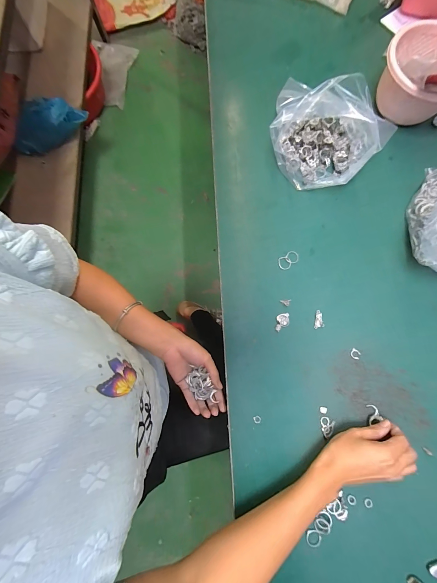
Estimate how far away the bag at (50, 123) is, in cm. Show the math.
Opposite edges: (19, 116), (88, 116)
Physical size ≈ 26.3 cm
Apparent size = 88 - 19 = 69 px
Focal length ≈ 260 px
Distance = focal length · physical size / apparent size = 260 · 26.3 / 69 = 99.1 cm
